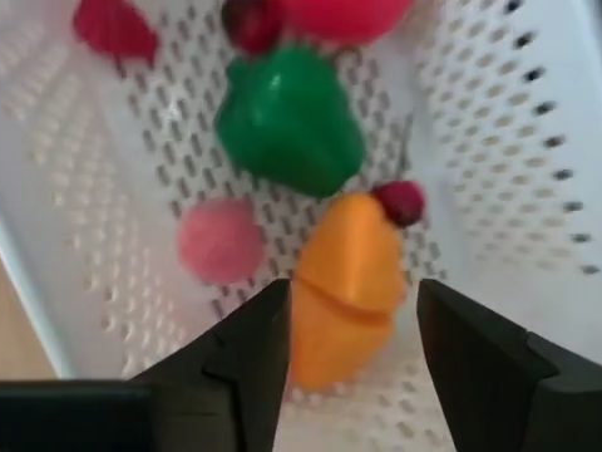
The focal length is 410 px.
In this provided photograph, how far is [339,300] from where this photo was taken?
0.452 feet

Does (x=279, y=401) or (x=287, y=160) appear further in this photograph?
(x=287, y=160)

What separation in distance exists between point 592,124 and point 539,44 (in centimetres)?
2.9

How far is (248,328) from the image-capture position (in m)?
0.074

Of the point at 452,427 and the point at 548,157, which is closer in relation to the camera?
the point at 452,427

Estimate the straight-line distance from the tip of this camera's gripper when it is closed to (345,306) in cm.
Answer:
3.0

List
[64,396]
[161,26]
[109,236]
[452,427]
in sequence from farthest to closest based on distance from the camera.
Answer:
[161,26], [109,236], [452,427], [64,396]

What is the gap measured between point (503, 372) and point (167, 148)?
0.466ft

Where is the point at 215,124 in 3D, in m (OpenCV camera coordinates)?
(-0.031, -0.036, 0.149)

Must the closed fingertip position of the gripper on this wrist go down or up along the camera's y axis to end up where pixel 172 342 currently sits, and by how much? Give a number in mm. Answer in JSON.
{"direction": "down", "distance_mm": 21}

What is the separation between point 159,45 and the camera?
0.161m

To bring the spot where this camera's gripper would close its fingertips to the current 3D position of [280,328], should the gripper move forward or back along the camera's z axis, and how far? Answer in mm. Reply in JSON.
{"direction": "back", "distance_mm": 24}

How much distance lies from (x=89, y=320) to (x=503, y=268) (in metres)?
0.152

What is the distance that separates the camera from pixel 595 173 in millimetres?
116

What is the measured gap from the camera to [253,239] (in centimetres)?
15.4

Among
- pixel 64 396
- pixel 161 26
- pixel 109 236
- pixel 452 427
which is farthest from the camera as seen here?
pixel 161 26

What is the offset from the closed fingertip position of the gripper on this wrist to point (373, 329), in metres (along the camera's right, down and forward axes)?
(0.009, 0.016, 0.032)

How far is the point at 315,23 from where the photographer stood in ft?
0.472

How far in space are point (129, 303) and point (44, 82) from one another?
0.229 feet

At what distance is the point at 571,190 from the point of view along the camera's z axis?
0.409 feet

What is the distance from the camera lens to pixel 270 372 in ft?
0.255

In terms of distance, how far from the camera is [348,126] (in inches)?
5.58

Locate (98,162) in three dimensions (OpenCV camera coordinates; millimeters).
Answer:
(-69, -22, 142)

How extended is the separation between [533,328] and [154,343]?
13.6 cm

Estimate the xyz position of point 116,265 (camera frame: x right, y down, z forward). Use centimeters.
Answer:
(-5.5, 1.2, 12.4)

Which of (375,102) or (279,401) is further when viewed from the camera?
(375,102)

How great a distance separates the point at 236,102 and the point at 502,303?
0.442ft
